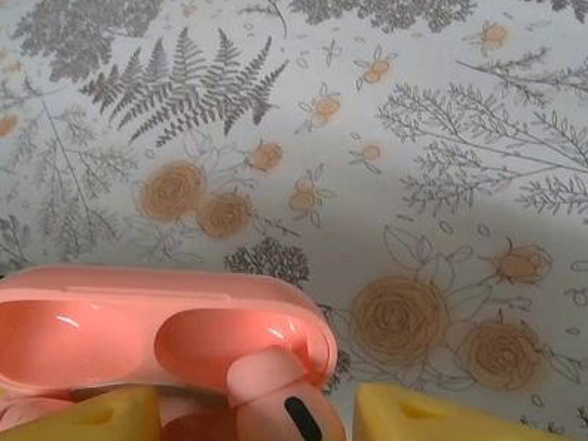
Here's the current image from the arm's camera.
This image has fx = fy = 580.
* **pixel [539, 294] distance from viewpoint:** 23.7 cm
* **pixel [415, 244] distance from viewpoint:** 26.4 cm
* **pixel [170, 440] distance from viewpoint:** 9.5 cm
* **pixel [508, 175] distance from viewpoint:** 26.6 cm
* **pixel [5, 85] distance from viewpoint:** 44.0 cm
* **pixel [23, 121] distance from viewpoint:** 40.7 cm
